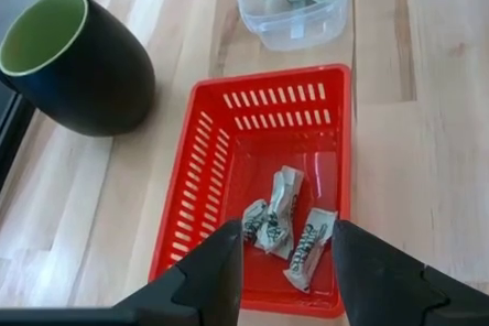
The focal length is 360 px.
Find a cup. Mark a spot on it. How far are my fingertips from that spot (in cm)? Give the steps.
Where the fingertips would meet: at (289, 235), depth ≈ 11.0 cm
Cup: at (75, 65), depth ≈ 25.9 cm
Ahead = object depth - fingertip depth = 25.9 - 11.0 = 14.9 cm
Right of the fingertips ≈ -14.2 cm
Down from the fingertips ≈ -9.8 cm
Distance = sqrt(ahead^2 + right^2 + down^2) = sqrt(14.9^2 + (-14.2)^2 + (-9.8)^2) = 22.8 cm
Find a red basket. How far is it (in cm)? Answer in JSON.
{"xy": [267, 119], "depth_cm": 27.4}
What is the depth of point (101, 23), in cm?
27.2
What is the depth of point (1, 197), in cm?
36.3
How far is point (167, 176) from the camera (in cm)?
30.6
